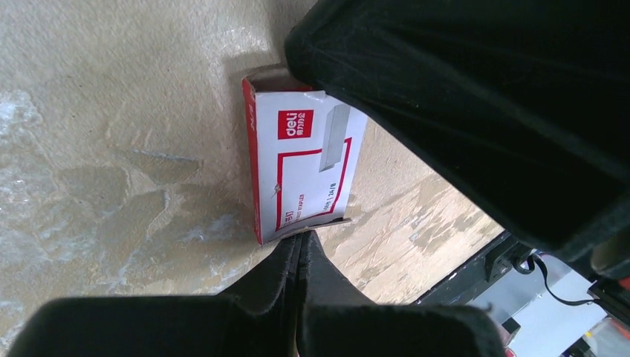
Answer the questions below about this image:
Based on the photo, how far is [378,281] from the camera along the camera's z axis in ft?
0.777

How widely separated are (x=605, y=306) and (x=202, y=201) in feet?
1.285

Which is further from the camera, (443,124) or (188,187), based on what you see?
(188,187)

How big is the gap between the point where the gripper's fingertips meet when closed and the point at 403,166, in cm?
6.1

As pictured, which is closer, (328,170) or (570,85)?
(570,85)

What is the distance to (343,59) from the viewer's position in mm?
72

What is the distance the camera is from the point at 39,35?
6.6 cm

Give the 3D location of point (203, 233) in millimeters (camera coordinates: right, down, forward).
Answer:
(-45, 20, 122)

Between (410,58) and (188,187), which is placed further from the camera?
(188,187)

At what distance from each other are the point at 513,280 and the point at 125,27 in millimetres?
562

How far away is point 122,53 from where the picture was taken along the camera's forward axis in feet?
0.247

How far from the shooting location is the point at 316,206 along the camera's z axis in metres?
0.130

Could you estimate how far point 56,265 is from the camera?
0.099 metres

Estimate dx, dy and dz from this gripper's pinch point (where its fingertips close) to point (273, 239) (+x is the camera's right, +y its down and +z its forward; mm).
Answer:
(-11, 0, -16)

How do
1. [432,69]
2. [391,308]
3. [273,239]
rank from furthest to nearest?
[273,239], [432,69], [391,308]

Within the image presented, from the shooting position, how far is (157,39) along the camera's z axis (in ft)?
0.253

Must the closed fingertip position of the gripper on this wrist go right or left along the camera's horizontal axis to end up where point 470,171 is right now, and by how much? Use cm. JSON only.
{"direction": "right", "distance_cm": 3.9}

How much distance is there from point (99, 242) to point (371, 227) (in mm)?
131

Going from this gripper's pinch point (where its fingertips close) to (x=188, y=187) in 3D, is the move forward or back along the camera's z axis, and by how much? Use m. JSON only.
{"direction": "back", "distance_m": 0.042}

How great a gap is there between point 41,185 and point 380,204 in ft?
0.459

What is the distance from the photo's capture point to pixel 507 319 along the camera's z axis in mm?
702

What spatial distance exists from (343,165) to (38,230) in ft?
0.317

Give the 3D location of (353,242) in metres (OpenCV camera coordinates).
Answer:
(0.019, 0.035, 0.184)

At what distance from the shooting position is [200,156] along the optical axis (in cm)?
10.2

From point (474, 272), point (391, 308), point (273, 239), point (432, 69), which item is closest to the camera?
point (391, 308)

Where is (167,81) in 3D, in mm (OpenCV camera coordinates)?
(-40, -26, 84)

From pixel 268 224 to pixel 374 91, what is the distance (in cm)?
7.1
